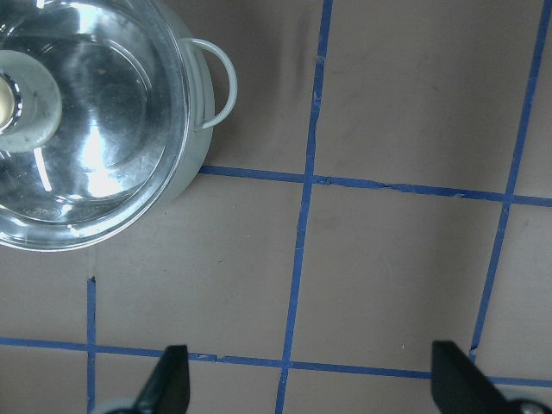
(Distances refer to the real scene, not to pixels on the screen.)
The distance from the spot at (127, 238) to the spot at (229, 281) is 5 inches.
Along the camera's viewing axis, the spot at (229, 281) is 19 inches out.
The spot at (75, 141) sits 15 inches from the camera.
The spot at (459, 81) lies at a distance from the spot at (75, 141) of about 16 inches.
